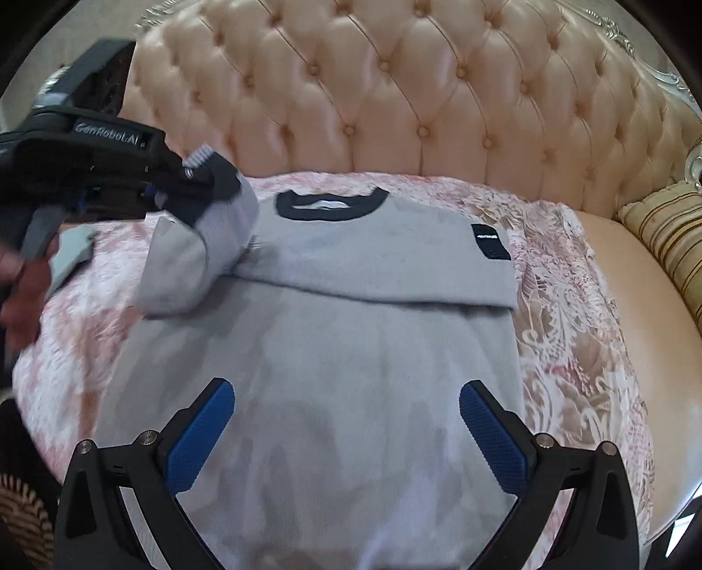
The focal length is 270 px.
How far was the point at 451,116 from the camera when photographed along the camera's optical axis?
0.395 m

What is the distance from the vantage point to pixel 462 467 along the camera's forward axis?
5.46 inches

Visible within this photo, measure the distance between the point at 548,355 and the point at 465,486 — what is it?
0.143 metres

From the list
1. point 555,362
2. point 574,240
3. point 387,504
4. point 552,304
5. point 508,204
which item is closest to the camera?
point 387,504

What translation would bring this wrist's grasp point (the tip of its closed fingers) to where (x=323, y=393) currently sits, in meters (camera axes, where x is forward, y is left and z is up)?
(0.053, 0.017, -0.032)

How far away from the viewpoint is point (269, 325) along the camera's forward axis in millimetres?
225

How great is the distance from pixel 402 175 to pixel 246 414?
1.628 ft

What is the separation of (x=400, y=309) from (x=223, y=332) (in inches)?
6.21

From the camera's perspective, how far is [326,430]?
0.536 ft

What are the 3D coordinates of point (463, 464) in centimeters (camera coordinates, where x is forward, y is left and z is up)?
(14.0, -7.6, -11.0)

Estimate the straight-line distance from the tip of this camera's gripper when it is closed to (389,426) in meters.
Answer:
0.066

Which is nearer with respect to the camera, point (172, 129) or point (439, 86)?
point (439, 86)

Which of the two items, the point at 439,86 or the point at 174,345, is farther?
the point at 439,86

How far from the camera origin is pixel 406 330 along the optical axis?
213mm

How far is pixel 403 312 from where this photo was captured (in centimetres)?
22.4

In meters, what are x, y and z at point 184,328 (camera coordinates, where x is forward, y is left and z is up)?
(0.230, 0.159, -0.031)

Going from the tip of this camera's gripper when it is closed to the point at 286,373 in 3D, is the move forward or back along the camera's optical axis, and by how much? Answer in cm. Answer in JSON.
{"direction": "forward", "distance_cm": 6.5}

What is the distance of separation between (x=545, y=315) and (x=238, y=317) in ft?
1.011

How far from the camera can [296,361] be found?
0.657ft

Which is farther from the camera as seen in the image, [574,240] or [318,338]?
[574,240]

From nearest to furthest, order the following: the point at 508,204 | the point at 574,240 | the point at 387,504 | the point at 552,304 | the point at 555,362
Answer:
1. the point at 387,504
2. the point at 555,362
3. the point at 552,304
4. the point at 574,240
5. the point at 508,204

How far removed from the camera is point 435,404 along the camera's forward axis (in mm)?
169

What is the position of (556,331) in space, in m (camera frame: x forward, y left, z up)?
(0.213, -0.214, -0.036)

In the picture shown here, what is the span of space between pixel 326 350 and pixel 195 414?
0.439 feet

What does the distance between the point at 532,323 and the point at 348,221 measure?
0.787ft

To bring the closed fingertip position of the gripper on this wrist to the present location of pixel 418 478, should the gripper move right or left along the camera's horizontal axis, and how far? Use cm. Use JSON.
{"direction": "right", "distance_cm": 4.4}

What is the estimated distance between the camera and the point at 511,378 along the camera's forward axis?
180 mm
